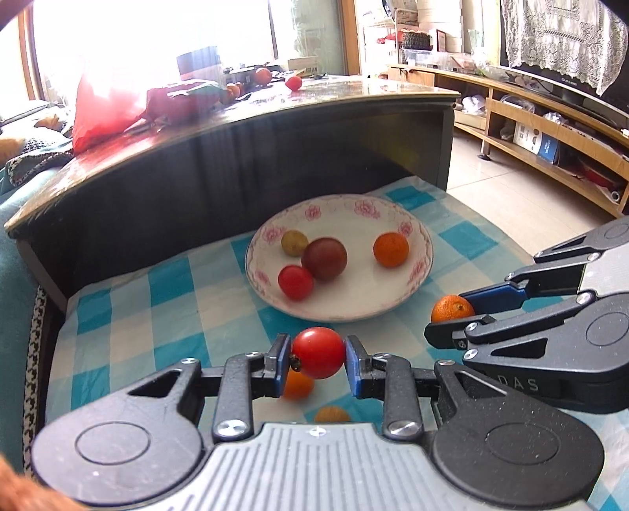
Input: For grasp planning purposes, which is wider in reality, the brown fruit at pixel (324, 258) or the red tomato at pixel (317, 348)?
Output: brown fruit
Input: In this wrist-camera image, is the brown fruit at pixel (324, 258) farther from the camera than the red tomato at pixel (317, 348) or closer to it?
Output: farther
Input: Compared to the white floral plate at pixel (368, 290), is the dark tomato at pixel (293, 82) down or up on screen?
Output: up
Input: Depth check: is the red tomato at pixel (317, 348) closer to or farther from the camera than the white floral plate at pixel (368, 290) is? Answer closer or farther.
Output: closer
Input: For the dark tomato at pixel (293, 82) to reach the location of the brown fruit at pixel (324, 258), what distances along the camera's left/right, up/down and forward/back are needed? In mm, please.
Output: right by 43; down by 290; back by 134
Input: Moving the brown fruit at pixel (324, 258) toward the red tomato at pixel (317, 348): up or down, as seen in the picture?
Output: down
